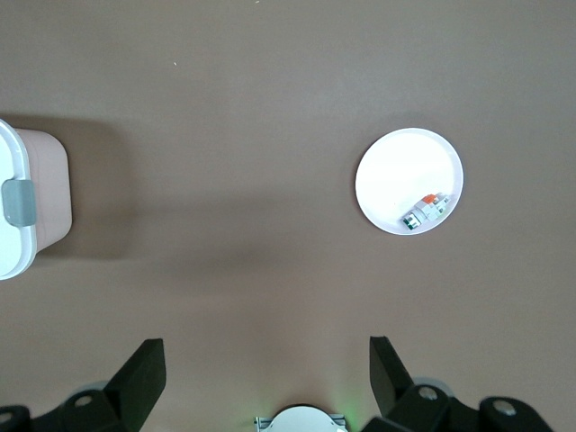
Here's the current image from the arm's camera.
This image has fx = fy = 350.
Width across the plate at pixel (397, 176), please. (Unit: cm) Just the number. 18.7
